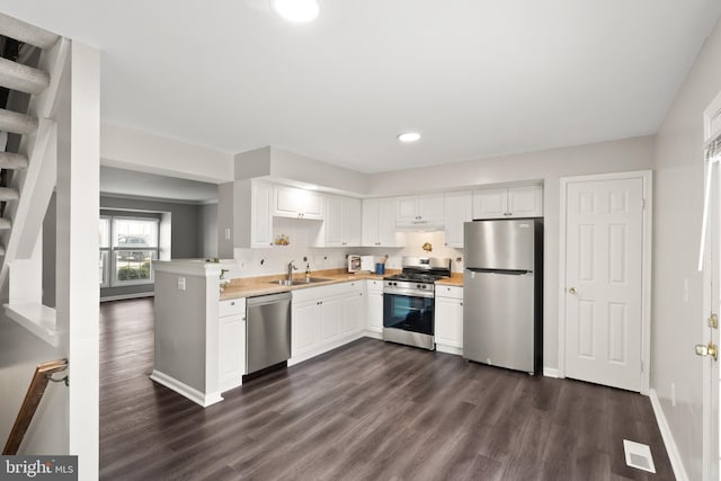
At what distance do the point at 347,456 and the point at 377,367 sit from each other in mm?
1611

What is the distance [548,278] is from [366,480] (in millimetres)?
2753

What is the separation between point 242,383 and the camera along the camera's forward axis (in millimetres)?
3408

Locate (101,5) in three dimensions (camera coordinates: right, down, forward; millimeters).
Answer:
(-1096, -998, 1462)

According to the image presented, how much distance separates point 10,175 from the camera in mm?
2412

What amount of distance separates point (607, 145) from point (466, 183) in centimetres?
142

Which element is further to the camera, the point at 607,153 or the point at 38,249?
the point at 607,153

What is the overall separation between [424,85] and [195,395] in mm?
3168

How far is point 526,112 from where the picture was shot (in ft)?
8.70

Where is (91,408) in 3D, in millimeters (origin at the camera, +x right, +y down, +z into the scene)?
(-1324, 827, 1699)

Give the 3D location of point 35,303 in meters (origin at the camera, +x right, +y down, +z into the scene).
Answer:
(-2.40, 0.47, 2.54)

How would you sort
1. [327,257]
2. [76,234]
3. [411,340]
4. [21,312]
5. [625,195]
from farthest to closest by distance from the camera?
[327,257] > [411,340] > [625,195] > [21,312] > [76,234]

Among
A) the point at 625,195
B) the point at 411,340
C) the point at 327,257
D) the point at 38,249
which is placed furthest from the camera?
the point at 327,257

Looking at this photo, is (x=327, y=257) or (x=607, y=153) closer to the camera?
(x=607, y=153)

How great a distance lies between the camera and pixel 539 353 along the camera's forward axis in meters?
3.82

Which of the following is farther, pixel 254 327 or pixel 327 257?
pixel 327 257

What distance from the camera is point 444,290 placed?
174 inches

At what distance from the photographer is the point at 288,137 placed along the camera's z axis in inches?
132

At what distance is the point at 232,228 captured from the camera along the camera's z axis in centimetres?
405

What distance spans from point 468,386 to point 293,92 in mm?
3068

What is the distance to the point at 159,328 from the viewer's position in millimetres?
3568

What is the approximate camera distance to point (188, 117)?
9.25 ft

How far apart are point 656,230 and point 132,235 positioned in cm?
992
